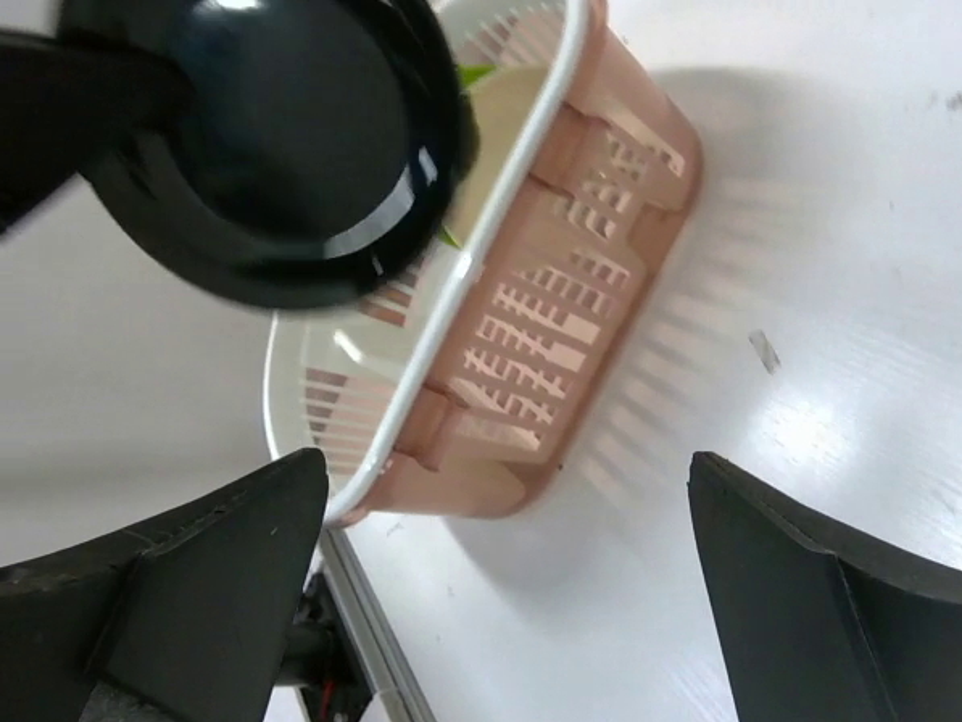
Input: what sideways move puts the gripper in line with the dish rack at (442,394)?
Output: 47 millimetres left
Input: Teleop check — nudging the hand 200 millimetres forward, would it still be short of the dish rack? True or false?
Output: false
